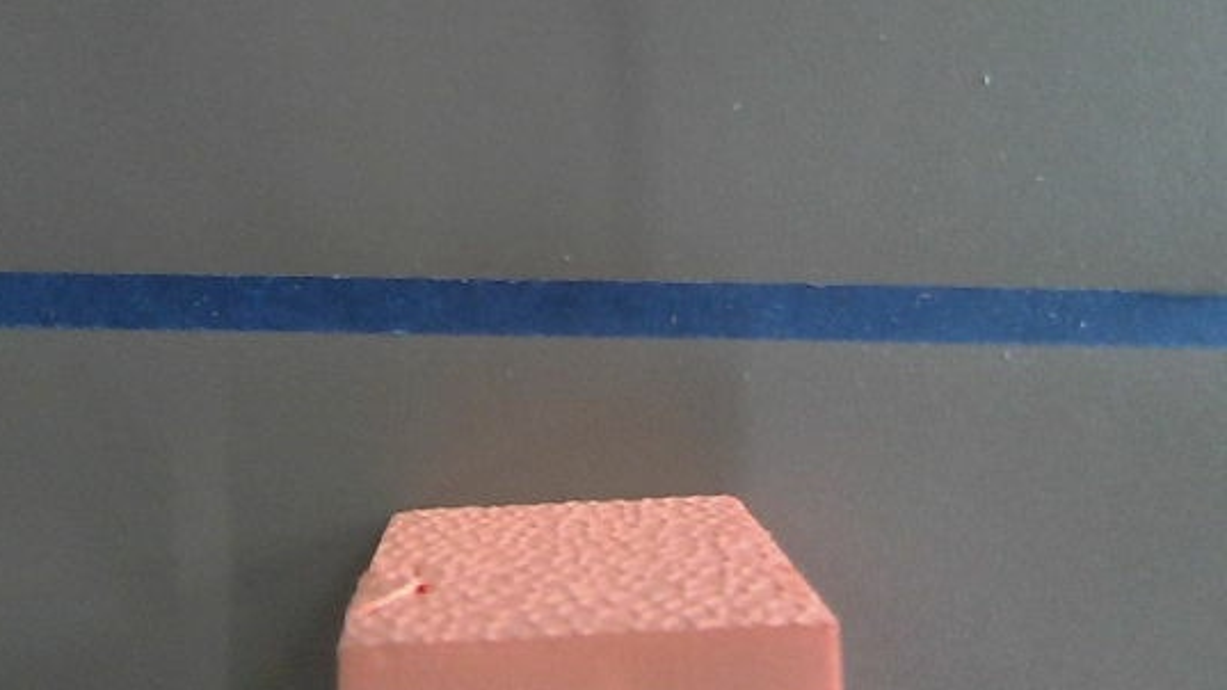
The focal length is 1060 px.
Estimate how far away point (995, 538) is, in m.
0.180
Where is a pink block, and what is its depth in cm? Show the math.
Location: (620, 622)
Endpoints: (346, 621), (835, 621)
Span in the image = 835 − 346 = 489 px
Real span ≈ 5.8 cm
Distance from the camera = focal length × real span / span in the image = 1060 × 5.8 / 489 = 12.6 cm
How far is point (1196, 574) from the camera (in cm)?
17.9
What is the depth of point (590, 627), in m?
0.125
